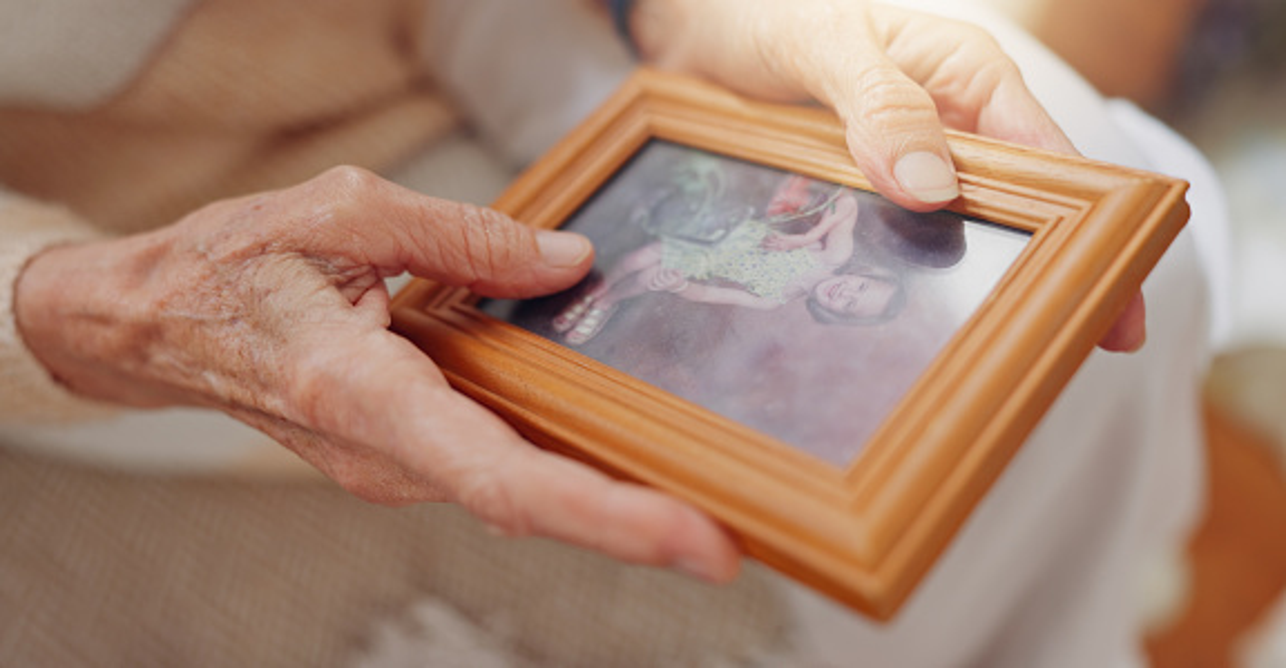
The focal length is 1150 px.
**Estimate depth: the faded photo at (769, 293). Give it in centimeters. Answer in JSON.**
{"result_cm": 30.0}

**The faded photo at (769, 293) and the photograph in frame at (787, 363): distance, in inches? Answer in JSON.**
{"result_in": 1.0}

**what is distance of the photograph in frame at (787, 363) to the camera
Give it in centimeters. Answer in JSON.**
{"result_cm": 28.2}

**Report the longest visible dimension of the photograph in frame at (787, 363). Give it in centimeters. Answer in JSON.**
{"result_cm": 17.7}

